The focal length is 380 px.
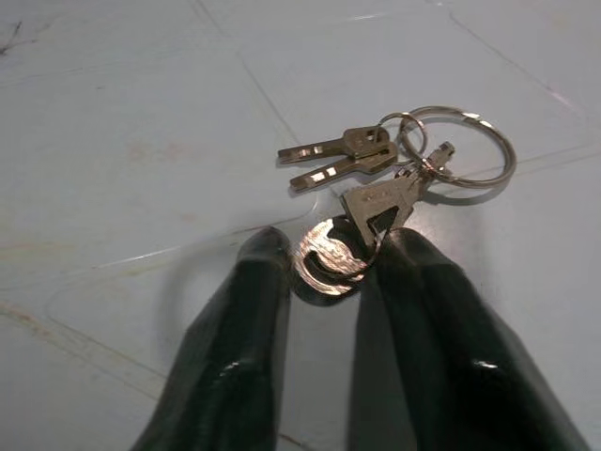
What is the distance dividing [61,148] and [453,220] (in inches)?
5.40

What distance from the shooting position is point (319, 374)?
9.1cm

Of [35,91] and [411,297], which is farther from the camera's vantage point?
[35,91]

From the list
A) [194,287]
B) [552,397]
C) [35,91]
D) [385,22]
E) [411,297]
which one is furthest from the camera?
[385,22]

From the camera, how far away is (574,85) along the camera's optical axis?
156 millimetres

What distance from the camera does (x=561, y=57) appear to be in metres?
0.168

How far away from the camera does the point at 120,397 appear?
0.088 metres

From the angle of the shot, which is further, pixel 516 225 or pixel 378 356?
pixel 516 225

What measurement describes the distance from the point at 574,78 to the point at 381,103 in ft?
0.273

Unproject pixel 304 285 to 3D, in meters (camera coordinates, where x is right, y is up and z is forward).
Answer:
(0.001, -0.019, 0.115)

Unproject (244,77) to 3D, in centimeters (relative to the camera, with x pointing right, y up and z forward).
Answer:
(-2.4, 6.1, 16.2)

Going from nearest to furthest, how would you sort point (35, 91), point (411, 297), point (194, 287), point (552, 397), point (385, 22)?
point (552, 397) < point (411, 297) < point (194, 287) < point (35, 91) < point (385, 22)

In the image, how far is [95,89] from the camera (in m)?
0.159

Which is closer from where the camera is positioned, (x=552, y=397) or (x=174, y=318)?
(x=552, y=397)

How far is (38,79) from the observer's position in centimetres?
16.4

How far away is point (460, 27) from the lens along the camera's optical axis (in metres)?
0.183

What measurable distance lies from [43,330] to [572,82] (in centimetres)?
20.5

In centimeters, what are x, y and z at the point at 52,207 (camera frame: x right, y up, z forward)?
(-8.0, 0.4, 12.2)

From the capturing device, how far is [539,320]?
0.098 m

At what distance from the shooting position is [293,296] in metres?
0.107

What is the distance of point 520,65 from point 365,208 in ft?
0.346
